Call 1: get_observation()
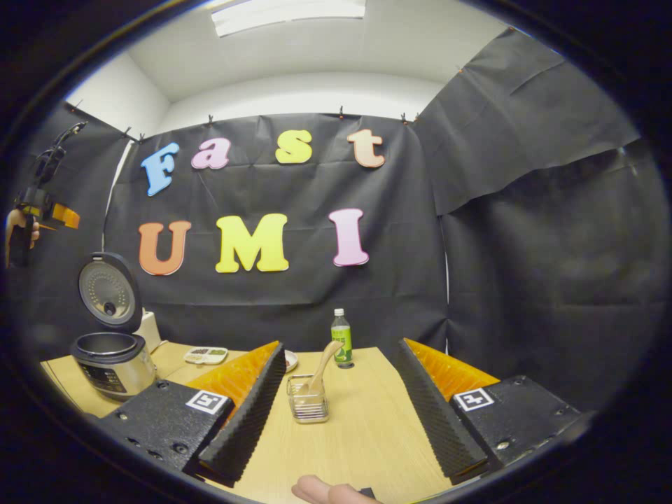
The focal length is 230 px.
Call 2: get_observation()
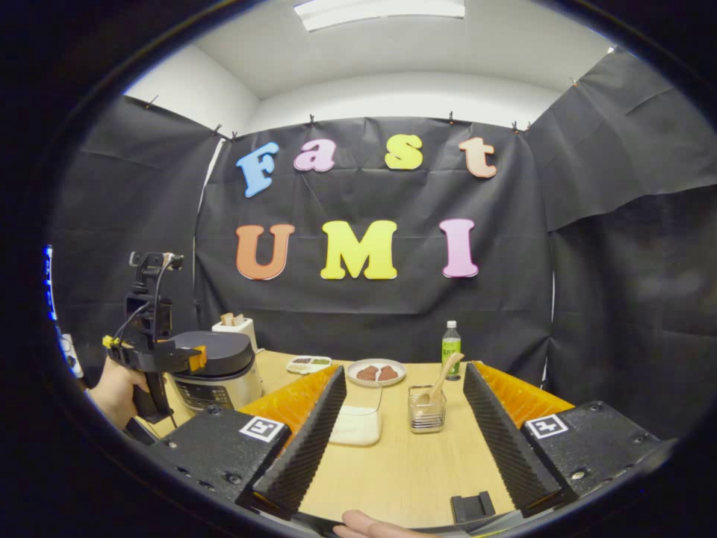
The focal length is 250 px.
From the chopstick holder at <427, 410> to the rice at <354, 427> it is 0.172 metres.
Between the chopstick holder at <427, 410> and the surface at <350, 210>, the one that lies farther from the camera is the surface at <350, 210>.
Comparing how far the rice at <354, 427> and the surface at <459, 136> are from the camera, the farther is the surface at <459, 136>.
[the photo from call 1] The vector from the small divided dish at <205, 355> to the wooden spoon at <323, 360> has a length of 0.544 metres.
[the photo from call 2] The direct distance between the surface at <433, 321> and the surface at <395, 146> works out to 1.056 metres.
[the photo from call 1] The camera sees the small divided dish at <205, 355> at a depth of 0.659 metres.
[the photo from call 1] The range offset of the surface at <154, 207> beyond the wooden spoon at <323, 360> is 0.457 metres.
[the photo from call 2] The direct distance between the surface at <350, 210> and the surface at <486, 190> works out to 0.704 metres.
